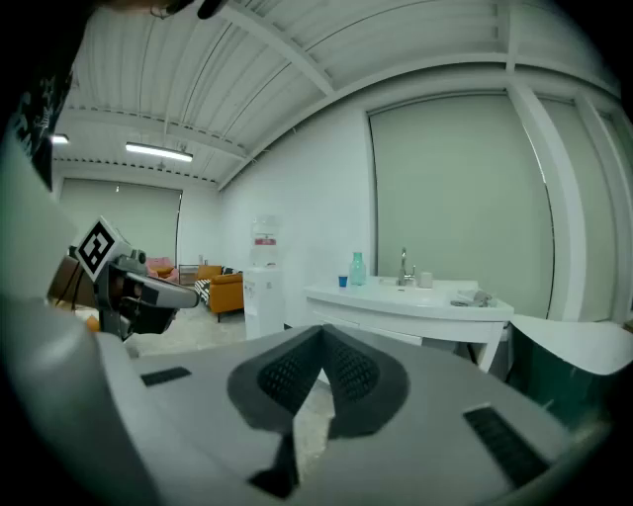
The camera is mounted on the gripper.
Between the spot at x=237, y=271 and the spot at x=273, y=306, the more distant from the lens is the spot at x=237, y=271.
The spot at x=189, y=246 lies at roughly 3.05m from the camera.
Relative to the camera, the spot at x=240, y=168 sits at a depth of 2.65m.
From the lens, the spot at x=328, y=147 is about 1.42m away.
